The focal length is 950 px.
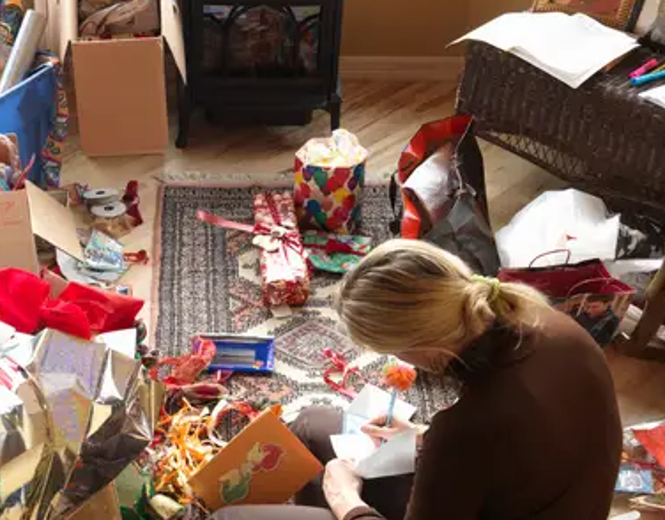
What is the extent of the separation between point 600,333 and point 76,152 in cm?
174

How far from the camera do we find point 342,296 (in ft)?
4.46

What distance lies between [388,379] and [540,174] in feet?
3.78

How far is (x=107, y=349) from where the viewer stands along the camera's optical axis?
4.73 ft

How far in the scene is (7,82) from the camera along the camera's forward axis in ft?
8.44

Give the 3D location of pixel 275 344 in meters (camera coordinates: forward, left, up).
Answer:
(2.38, 0.15, -0.21)

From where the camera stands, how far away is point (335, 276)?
2662mm

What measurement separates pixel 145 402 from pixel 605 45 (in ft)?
6.10

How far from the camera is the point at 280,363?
232 centimetres

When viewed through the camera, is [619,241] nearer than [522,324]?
No

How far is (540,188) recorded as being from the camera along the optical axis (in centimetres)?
308

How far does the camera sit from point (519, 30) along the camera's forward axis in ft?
9.35

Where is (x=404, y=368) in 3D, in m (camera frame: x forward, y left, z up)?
(2.31, -0.17, -0.26)

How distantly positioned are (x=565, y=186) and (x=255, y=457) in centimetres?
162

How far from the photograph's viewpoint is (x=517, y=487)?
1.34 metres

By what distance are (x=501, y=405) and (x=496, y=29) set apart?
71.8 inches

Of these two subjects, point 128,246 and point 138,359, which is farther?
point 128,246

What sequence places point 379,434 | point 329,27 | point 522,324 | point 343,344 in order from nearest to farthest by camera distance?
point 522,324 → point 379,434 → point 343,344 → point 329,27

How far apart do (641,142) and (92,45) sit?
1550 mm

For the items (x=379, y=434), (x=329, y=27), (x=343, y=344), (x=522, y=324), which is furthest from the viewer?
(x=329, y=27)

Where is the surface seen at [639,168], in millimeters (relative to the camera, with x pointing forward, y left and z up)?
(2641, -818, 241)

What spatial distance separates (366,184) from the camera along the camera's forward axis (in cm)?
305

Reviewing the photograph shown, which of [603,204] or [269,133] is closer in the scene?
[603,204]
